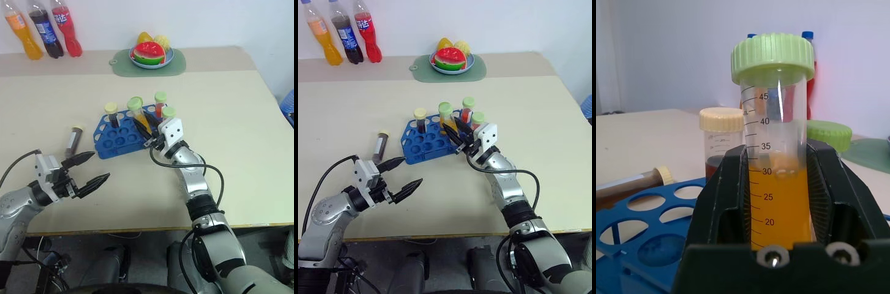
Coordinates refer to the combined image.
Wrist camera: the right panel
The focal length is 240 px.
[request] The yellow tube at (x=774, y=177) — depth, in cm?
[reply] 9.4 centimeters
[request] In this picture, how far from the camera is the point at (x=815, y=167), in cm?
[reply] 8.2 centimeters
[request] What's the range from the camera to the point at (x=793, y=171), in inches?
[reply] 3.7 inches
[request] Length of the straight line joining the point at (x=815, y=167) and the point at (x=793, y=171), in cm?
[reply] 1.3 centimeters
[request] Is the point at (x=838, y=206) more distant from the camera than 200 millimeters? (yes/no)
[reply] no
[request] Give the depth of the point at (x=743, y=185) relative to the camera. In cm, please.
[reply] 7.4 centimeters
